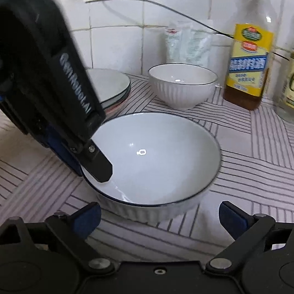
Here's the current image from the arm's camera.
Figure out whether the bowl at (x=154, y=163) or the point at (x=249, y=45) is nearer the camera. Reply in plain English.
The nearer one is the bowl at (x=154, y=163).
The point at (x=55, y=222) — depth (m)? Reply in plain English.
Roughly 0.082m.
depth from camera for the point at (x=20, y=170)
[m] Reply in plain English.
It's 0.219m away.
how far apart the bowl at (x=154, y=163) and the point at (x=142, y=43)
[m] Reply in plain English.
Roughly 0.374m in a straight line.
